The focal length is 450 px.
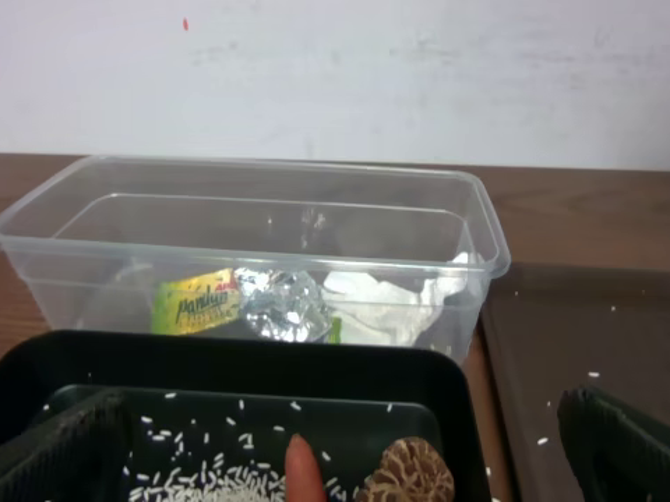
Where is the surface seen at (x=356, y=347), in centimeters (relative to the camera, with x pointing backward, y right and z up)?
(-27.5, 1.3, -5.9)

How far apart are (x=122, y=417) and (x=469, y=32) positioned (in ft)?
1.814

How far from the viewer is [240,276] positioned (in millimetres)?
263

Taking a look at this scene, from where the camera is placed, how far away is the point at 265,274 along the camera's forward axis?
10.25 inches

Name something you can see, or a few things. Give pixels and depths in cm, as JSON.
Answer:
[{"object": "tub", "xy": [247, 239], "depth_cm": 40.0}, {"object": "carrot", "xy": [303, 472], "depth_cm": 23.2}]

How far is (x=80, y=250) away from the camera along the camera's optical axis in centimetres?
26.2

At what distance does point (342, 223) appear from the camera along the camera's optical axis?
38.0cm

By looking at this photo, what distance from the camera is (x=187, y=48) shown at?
550 millimetres

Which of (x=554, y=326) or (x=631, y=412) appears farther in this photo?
(x=554, y=326)

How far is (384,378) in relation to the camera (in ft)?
0.934

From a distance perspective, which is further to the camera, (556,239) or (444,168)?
(444,168)

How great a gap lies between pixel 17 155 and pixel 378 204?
54.2cm

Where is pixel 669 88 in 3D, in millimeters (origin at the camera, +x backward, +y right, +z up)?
(-541, 412, 200)

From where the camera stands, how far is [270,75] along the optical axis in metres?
0.562

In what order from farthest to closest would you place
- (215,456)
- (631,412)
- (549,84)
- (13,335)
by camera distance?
(549,84) → (13,335) → (215,456) → (631,412)

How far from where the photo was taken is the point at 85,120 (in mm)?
606

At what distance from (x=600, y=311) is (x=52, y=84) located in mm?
670

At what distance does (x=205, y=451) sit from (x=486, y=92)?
1.652 ft
